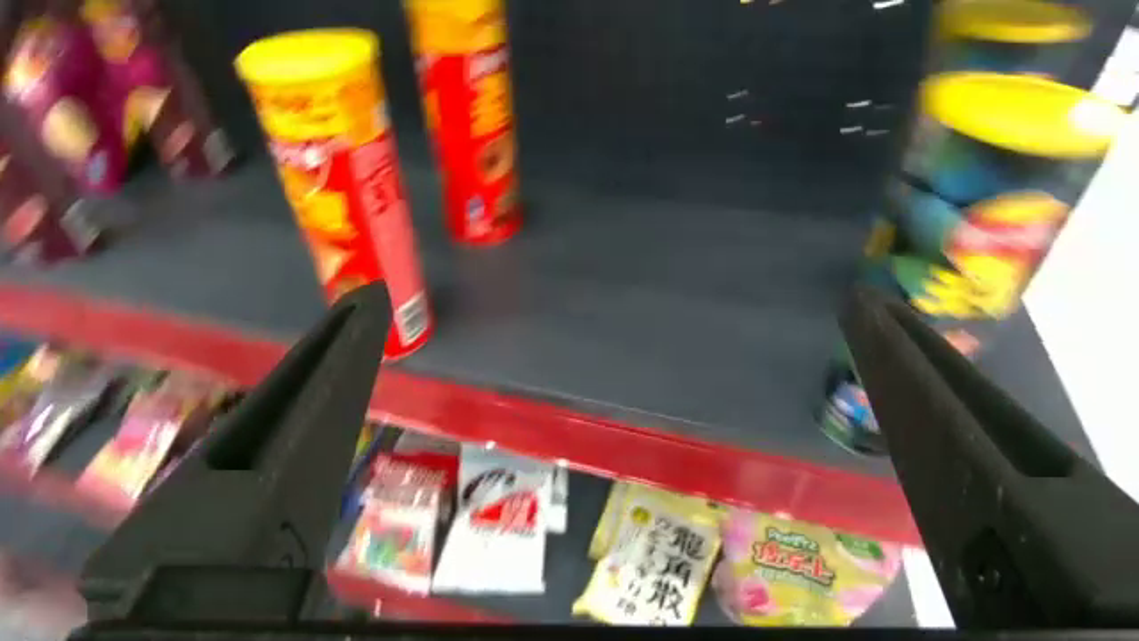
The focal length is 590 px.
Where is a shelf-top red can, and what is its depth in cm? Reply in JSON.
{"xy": [456, 32], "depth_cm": 41.7}
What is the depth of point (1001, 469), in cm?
7.7
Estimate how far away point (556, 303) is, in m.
0.470
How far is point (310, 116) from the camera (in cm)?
29.8
